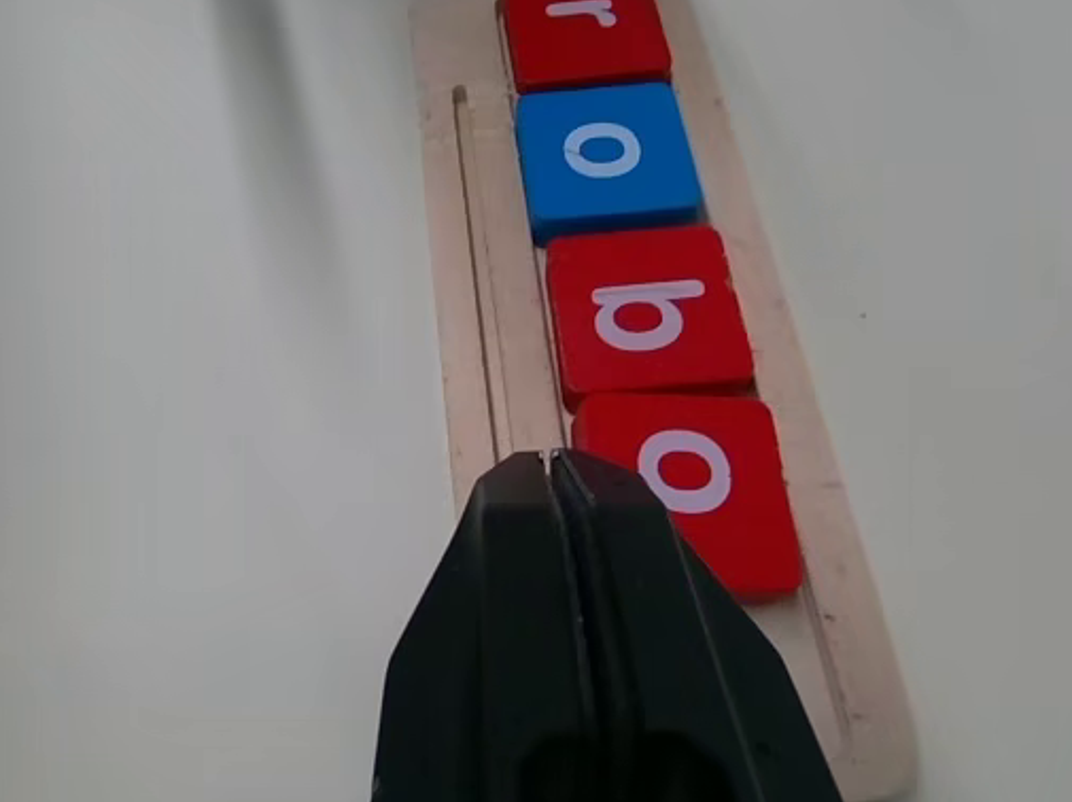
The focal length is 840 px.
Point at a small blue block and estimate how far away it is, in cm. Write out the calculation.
Pixel: (606, 155)
Edge pixels: (523, 171), (689, 145)
Size in pixels = sqrt((689 - 523)^2 + (171 - 145)^2) = 168 px
Real size ≈ 3.2 cm
Distance = focal length * real size / size in pixels = 840 * 3.2 / 168 = 16.0 cm
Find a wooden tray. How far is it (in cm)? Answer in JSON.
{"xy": [502, 395], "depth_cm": 14.7}
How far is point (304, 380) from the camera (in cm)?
15.4
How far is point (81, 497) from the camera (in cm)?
14.8
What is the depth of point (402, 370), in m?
0.154
